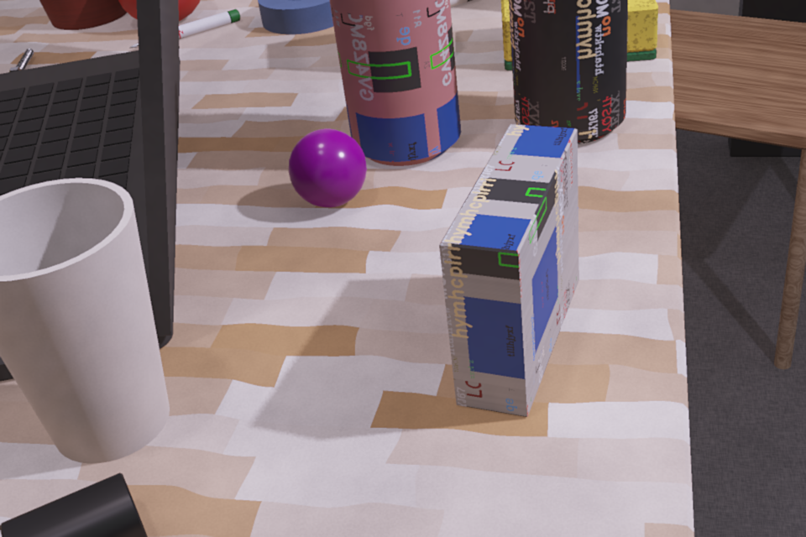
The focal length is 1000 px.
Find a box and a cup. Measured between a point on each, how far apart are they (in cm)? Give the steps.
Box: at (512, 268), depth ≈ 33.4 cm
Cup: at (81, 318), depth ≈ 33.5 cm
Difference in the image plane ≈ 14.6 cm
Depth difference = 33.5 − 33.4 = 0.1 cm
Straight-line distance = √(difference in the image plane² + depth difference²) = √(14.6² + 0.1²) = 14.6 cm
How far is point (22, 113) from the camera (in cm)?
62.6
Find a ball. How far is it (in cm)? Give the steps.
Position in the image: (327, 168)
Edges: (315, 205), (339, 131)
Apparent size = √((339 − 315)² + (205 − 131)²) = 78 px
Physical size ≈ 3.9 cm
Distance from the camera = focal length × physical size / apparent size = 1000 × 3.9 / 78 = 50.0 cm
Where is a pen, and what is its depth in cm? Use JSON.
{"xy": [206, 24], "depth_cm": 74.1}
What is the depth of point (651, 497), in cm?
33.5
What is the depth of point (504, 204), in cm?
35.5
